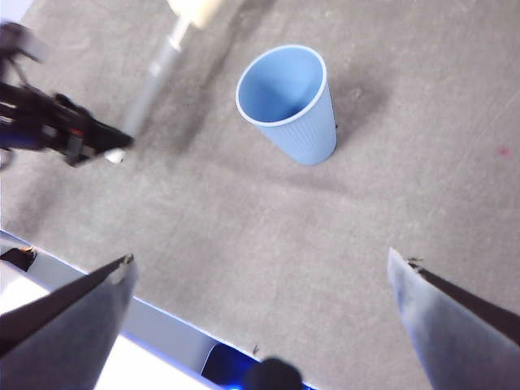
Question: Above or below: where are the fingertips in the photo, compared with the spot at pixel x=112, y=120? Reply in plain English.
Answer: In the photo, the fingertips are below the spot at pixel x=112, y=120.

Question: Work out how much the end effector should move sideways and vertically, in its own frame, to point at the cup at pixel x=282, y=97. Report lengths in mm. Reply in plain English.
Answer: The alignment correction needed for the cup at pixel x=282, y=97 in the gripper's frame is 17 mm to the right and 29 mm up.

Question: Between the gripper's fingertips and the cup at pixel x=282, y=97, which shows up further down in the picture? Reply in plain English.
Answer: In the picture, the gripper's fingertips appear further down.

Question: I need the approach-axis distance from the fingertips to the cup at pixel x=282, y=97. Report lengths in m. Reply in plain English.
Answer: Projected onto the approach axis, the distance from the fingertips to the cup at pixel x=282, y=97 comes to 0.273 m.

